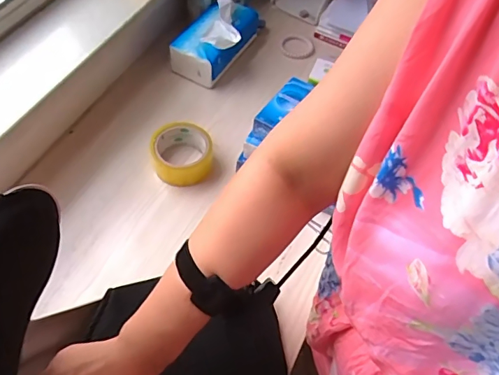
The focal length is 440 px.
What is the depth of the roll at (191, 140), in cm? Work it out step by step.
Endpoints: (181, 121), (181, 186)
Real size ≈ 10.6 cm
Size in the image = 186 - 121 = 65 px
Depth = focal length · real size / size in the image = 440 · 10.6 / 65 = 71.8 cm
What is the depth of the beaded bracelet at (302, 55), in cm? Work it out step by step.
Endpoints: (280, 47), (314, 47)
Real size ≈ 7.2 cm
Size in the image = 314 - 280 = 34 px
Depth = focal length · real size / size in the image = 440 · 7.2 / 34 = 93.2 cm
